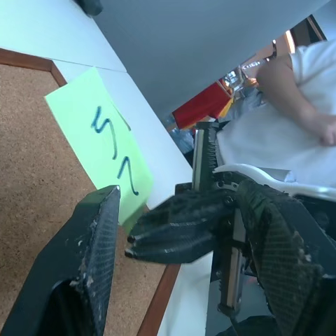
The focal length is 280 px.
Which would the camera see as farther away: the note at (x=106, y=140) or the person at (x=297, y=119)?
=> person
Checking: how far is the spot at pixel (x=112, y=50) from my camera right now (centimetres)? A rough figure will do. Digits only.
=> 67
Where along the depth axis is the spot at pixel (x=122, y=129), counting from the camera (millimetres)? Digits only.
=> 143
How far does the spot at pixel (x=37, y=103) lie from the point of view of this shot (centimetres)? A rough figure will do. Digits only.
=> 26
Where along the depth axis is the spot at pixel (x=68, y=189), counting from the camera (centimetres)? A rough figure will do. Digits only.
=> 23
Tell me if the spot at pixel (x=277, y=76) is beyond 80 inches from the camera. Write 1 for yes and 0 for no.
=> 0
